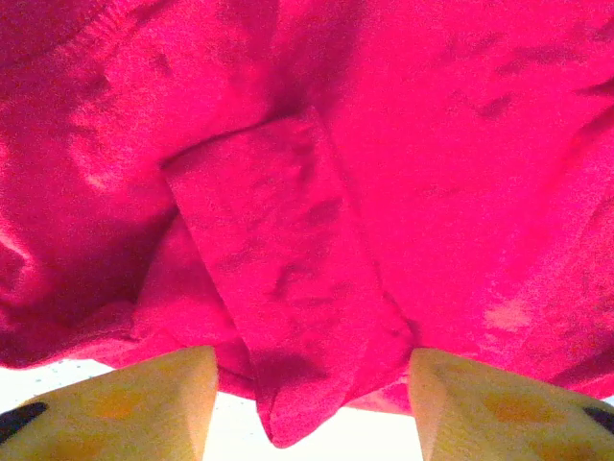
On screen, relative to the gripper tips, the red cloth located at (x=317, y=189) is higher.
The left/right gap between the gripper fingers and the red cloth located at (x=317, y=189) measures 0.2 centimetres right.
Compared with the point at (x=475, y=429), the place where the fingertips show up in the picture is higher.
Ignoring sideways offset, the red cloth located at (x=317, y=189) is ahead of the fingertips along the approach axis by 10.8 centimetres.
